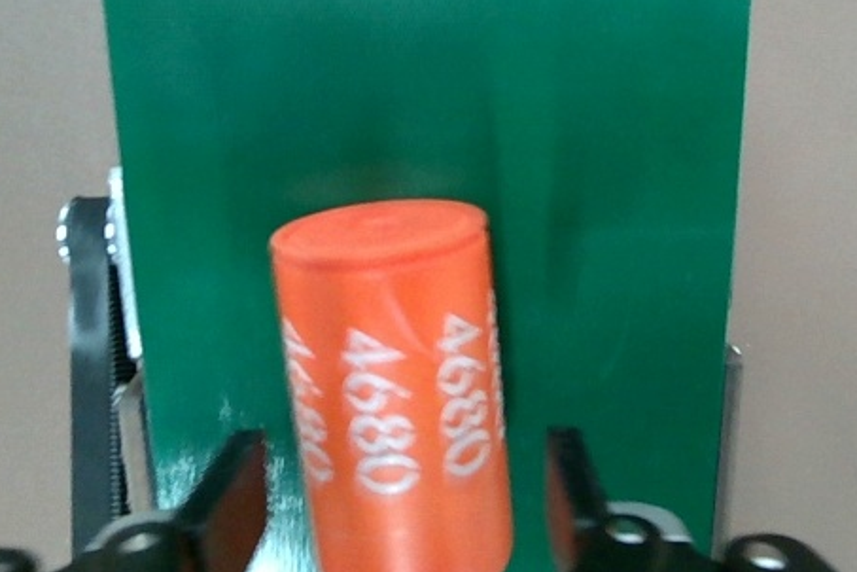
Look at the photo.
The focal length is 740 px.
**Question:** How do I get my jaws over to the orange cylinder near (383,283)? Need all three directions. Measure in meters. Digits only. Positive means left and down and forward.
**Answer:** (+0.003, -0.046, -0.022)

